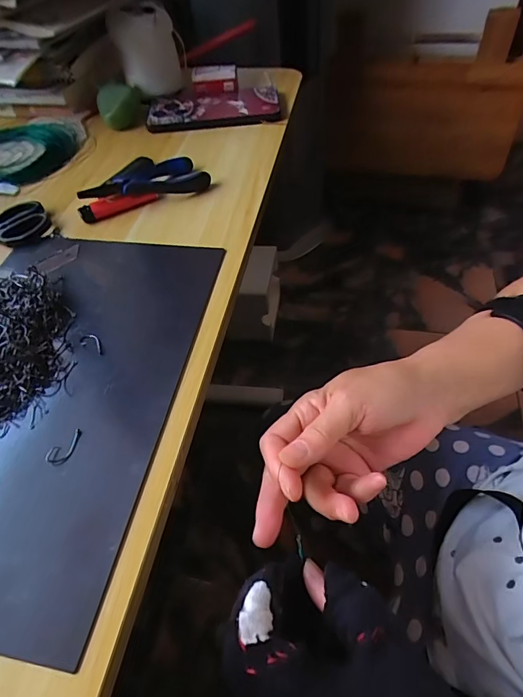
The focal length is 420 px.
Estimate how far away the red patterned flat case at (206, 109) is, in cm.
52.5
